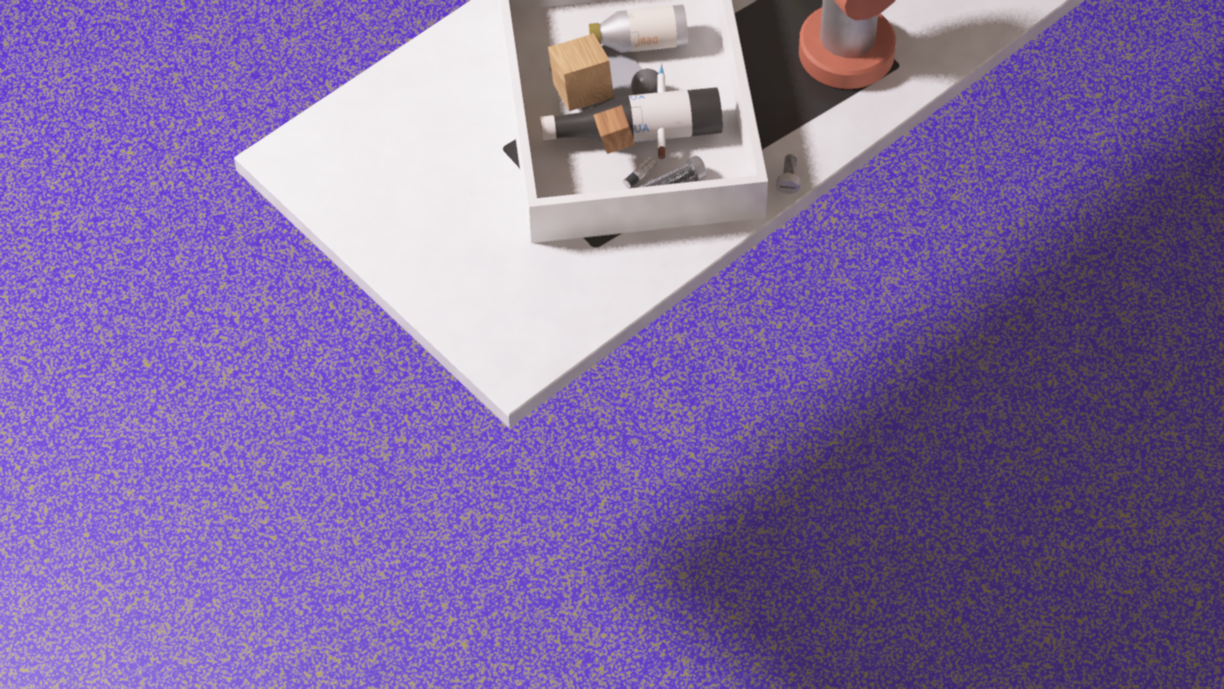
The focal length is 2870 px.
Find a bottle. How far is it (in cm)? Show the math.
Pixel: (643, 29)
Edge pixels: (594, 34), (686, 24)
Apparent size = √((686 − 594)² + (34 − 24)²) = 93 px
Actual size ≈ 12.1 cm
Distance = focal length × actual size / apparent size = 2870 × 12.1 / 93 = 373.4 cm
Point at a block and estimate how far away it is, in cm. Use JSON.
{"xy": [614, 129], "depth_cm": 360.9}
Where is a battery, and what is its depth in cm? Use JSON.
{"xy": [639, 172], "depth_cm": 366.0}
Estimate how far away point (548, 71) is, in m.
3.776
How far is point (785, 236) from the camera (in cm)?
468.2
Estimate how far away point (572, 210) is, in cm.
357.3
